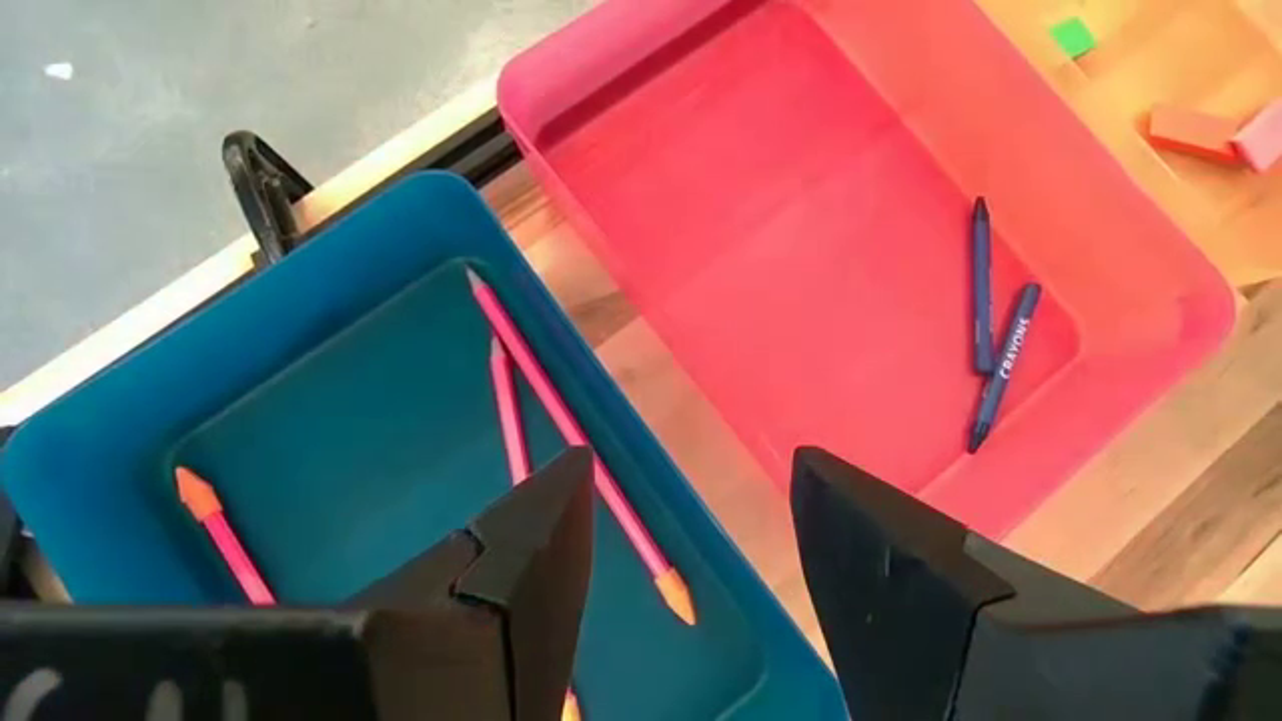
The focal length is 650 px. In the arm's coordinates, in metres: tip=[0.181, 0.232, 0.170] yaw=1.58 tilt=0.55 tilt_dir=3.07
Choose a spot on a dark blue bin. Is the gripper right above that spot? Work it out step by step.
Dark blue bin: pixel (301, 431)
Spot straight below the gripper: (651, 489)
Error right in the picture ~ -0.155 m
Error up in the picture ~ 0.024 m
Picture right, in the arm's axes = (cos(yaw), sin(yaw)) = (cos(1.58), sin(1.58)) = (-0.009, 1.000)
Picture up, in the arm's axes = (-sin(yaw), cos(yaw)) = (-1.000, -0.009)
Move = error right * picture right + error up * picture up = -0.155 * (-0.009, 1.000) + 0.024 * (-1.000, -0.009) = (-0.023, -0.155) m
Goal = tip + move = (0.181, 0.232) + (-0.023, -0.155) = (0.158, 0.077) m
Length of the move = sqrt((-0.023)**2 + (-0.155)**2) = 0.157 m
Lined up (within 0.02 m)? 0.157 >= 0.02, so no
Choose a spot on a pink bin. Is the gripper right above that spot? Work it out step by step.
Pink bin: pixel (840, 261)
Spot straight below the gripper: (651, 489)
Error right in the picture ~ 0.091 m
Error up in the picture ~ 0.107 m
Picture right, in the arm's axes = (cos(yaw), sin(yaw)) = (cos(1.58), sin(1.58)) = (-0.009, 1.000)
Picture up, in the arm's axes = (-sin(yaw), cos(yaw)) = (-1.000, -0.009)
Move = error right * picture right + error up * picture up = 0.091 * (-0.009, 1.000) + 0.107 * (-1.000, -0.009) = (-0.108, 0.090) m
Goal = tip + move = (0.181, 0.232) + (-0.108, 0.090) = (0.073, 0.322) m
Length of the move = sqrt((-0.108)**2 + 0.090**2) = 0.141 m
Lined up (within 0.02 m)? 0.141 >= 0.02, so no
